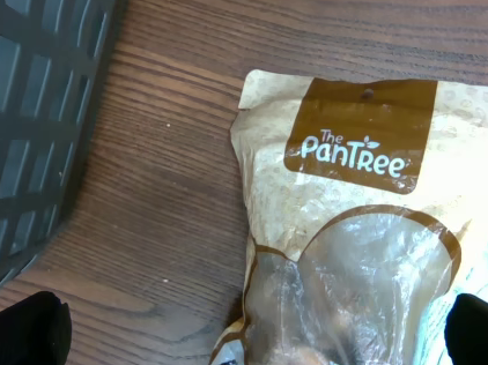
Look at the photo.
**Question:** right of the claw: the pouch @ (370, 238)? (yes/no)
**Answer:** Yes

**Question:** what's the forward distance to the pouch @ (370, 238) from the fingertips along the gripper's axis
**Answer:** Approx. 0.088 m.

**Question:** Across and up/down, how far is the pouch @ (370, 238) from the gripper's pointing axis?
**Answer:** 0.064 m to the right and 0.038 m down.

